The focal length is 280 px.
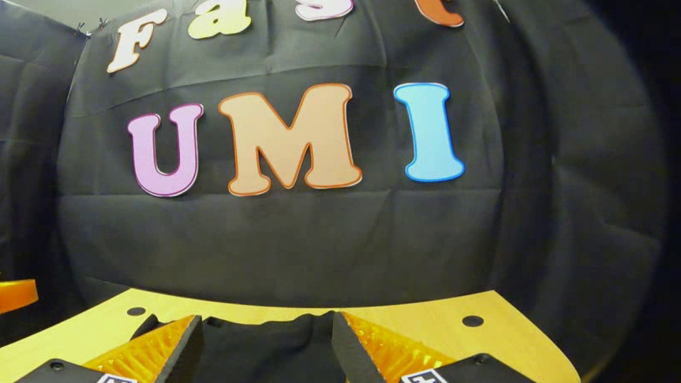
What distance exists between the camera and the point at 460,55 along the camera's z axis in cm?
77.2

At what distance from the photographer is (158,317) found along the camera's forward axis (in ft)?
1.666

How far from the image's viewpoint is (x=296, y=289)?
0.700m

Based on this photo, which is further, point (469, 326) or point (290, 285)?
point (290, 285)

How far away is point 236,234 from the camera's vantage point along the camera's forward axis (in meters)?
0.695

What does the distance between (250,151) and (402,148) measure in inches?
15.97

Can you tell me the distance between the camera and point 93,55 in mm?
703

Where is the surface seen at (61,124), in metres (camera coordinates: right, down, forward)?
(-1.118, -0.384, 0.687)

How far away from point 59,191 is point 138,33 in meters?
0.813

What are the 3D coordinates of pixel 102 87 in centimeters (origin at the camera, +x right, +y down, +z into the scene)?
(-85.0, -50.3, 70.1)

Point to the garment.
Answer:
(266, 377)

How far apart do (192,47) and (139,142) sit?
0.415 m

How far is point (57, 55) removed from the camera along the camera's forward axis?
598 millimetres

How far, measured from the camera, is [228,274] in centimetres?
68.7

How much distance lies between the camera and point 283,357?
1.264 ft

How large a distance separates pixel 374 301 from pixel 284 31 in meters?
0.955

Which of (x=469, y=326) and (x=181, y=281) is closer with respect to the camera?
(x=469, y=326)
